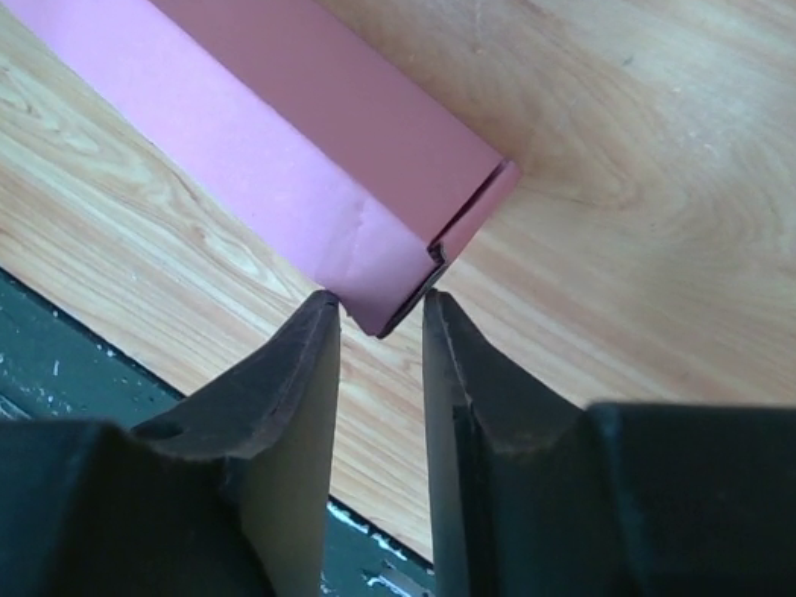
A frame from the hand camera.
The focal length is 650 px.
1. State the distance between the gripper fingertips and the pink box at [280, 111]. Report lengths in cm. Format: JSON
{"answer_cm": 4.7}
